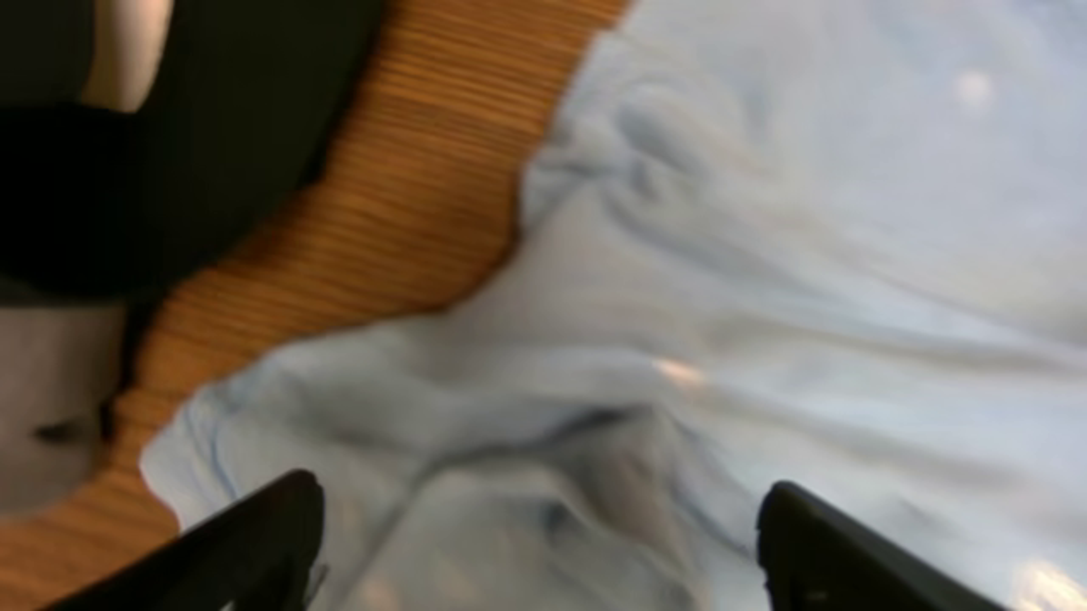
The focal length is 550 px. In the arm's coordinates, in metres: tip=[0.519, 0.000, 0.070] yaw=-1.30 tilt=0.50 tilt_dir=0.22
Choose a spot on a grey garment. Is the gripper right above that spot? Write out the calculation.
Grey garment: pixel (58, 340)
Spot straight below the gripper: (535, 429)
Gap right in the picture ≈ -0.125 m
Gap up in the picture ≈ 0.026 m
Picture right, in the arm's axes = (cos(yaw), sin(yaw)) = (cos(-1.30), sin(-1.30)) = (0.267, -0.964)
Picture up, in the arm's axes = (-sin(yaw), cos(yaw)) = (0.964, 0.267)
Move = gap right × picture right + gap up × picture up = -0.125 × (0.267, -0.964) + 0.026 × (0.964, 0.267) = (-0.008, 0.127) m
New position = tip + move = (0.519, 0.000) + (-0.008, 0.127) = (0.511, 0.127) m
Length of the move = √((-0.008)² + 0.127²) = 0.127 m
Lined up (within 0.02 m)? 0.127 ≥ 0.02, so no
